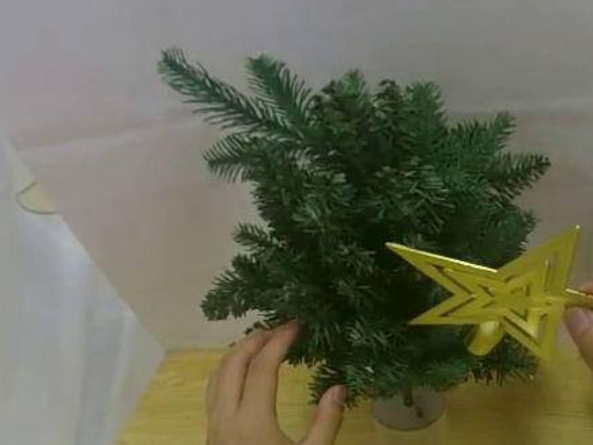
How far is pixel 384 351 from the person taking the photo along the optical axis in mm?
421

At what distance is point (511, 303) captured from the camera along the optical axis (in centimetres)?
31.8

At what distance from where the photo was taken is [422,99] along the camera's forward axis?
42.6 centimetres

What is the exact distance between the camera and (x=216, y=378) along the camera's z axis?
0.42 meters

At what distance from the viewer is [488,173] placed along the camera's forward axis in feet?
1.51

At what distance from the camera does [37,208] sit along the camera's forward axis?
63.4 cm

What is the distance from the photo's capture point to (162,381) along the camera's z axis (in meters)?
0.78

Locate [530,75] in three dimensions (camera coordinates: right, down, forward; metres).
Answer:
(0.176, -0.124, 0.491)

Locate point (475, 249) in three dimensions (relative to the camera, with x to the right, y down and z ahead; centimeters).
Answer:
(12.3, 1.9, 44.0)

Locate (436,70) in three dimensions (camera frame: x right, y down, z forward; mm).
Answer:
(105, -125, 500)

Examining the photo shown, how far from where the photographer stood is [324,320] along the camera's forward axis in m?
0.43

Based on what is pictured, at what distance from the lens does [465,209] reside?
418mm
